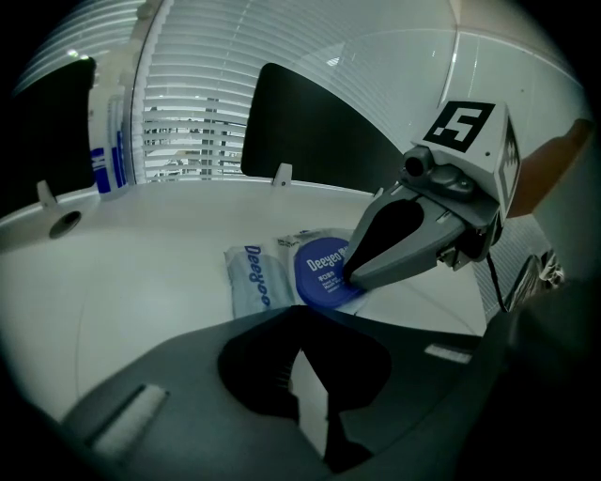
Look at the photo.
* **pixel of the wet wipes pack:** (255, 281)
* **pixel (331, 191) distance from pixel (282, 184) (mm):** 174
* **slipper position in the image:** Slipper not visible.
